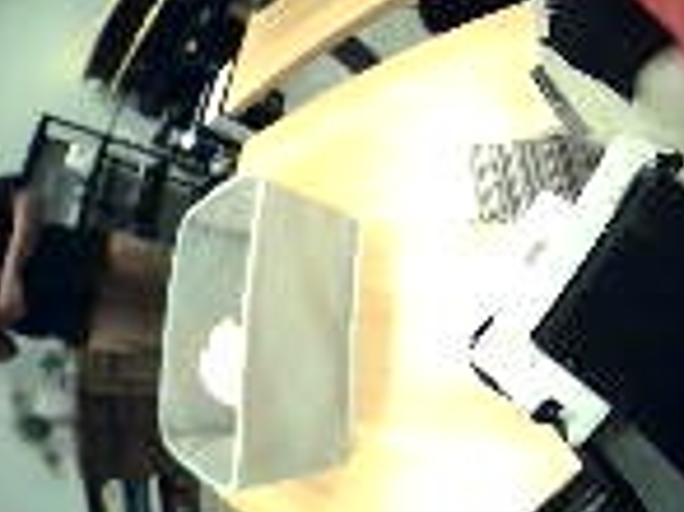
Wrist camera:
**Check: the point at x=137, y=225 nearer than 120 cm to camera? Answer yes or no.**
No

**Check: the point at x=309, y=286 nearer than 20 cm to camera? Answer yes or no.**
No

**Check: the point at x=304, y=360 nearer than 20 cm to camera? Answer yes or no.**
No

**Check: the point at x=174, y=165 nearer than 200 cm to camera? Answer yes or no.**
No

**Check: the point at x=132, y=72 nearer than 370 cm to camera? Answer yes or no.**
Yes

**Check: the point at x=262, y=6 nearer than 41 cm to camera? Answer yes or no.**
No

